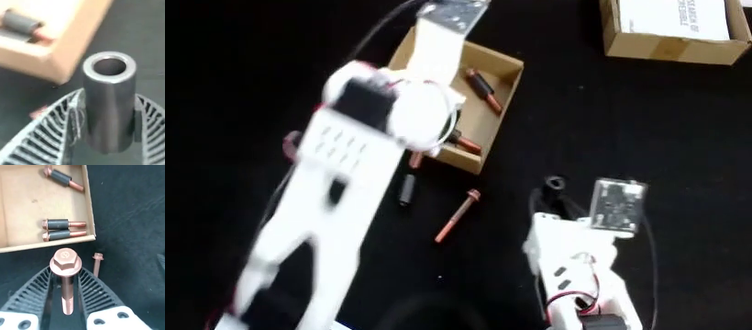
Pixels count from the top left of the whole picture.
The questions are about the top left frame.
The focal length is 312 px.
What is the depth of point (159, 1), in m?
0.274
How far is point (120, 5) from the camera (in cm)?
28.2
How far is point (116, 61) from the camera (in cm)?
12.0
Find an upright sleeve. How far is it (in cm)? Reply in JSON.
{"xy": [109, 88], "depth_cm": 10.9}
